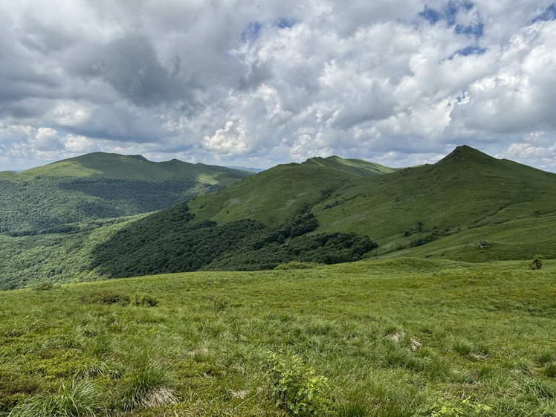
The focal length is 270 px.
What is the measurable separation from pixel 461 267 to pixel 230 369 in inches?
2122

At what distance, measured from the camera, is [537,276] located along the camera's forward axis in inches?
1286

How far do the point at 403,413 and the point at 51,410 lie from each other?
7066mm

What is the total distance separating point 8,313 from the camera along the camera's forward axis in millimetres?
14262

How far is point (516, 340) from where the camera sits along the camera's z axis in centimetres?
1484

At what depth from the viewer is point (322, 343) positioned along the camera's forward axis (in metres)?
12.7

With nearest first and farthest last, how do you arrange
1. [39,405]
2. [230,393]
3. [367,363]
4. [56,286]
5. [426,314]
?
[39,405]
[230,393]
[367,363]
[426,314]
[56,286]

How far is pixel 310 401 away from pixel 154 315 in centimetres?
1199

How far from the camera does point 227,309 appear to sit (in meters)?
19.9

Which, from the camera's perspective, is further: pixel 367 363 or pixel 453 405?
pixel 367 363

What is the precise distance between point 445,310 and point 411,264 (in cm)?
3274

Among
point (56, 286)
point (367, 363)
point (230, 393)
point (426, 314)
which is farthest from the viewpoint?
point (56, 286)

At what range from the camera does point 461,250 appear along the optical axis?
228 feet

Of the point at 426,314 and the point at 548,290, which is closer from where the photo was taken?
the point at 426,314

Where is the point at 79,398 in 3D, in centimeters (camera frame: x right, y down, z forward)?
(-405, 387, 560)

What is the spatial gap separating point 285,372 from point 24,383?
602 centimetres

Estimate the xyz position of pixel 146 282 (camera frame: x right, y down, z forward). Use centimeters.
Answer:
(-2116, 1207, 4403)

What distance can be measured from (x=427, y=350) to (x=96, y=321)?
1551 centimetres

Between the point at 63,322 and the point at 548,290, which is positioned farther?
the point at 548,290

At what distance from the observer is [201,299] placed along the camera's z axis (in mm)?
25889

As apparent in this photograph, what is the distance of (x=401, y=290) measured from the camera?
3284 cm

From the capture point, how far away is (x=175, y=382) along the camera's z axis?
267 inches

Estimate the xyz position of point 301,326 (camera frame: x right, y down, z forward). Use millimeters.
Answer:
(1220, 6233, 14353)
